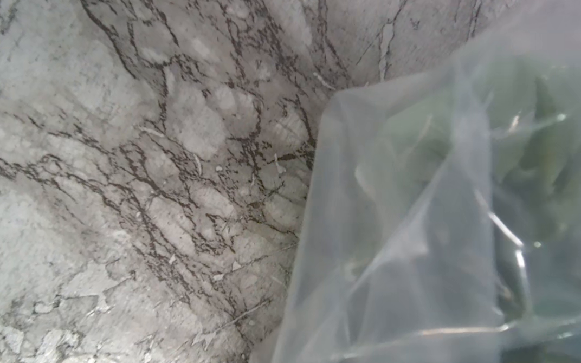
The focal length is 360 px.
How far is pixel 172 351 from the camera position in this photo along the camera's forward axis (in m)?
0.17

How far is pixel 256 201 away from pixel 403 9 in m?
0.12

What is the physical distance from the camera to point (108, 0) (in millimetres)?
149

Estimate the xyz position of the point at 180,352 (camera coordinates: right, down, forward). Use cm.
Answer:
(-5.5, 8.0, 17.2)

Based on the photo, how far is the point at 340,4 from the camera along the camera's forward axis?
191mm

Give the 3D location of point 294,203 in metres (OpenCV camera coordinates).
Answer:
(0.002, 0.012, 0.189)

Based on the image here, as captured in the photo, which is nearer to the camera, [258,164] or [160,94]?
[160,94]

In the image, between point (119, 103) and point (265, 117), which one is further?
point (265, 117)

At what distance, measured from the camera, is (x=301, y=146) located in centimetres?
18.8

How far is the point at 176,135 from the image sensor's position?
16.4 centimetres

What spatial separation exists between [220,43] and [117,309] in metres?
0.12

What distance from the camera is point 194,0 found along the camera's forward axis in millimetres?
163

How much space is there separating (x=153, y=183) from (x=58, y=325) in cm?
7.2

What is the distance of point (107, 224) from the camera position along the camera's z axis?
155 mm

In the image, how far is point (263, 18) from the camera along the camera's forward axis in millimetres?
175

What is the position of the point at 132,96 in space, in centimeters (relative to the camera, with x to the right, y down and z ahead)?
(-6.9, -3.4, 15.5)

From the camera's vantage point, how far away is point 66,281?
150 millimetres

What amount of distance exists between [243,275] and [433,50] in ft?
0.51

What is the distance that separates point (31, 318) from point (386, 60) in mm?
207

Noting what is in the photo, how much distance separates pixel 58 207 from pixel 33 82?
4.8 centimetres

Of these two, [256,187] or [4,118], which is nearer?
[4,118]
